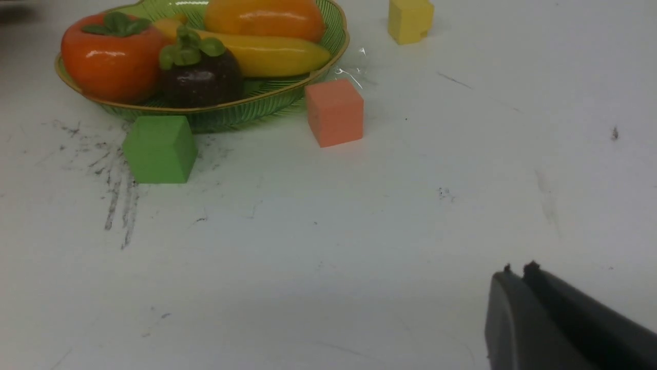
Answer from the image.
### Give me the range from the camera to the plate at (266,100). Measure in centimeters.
approximately 35.1 cm

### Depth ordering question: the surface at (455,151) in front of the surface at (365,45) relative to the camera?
yes

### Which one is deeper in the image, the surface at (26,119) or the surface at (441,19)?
the surface at (441,19)

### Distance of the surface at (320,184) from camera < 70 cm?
yes

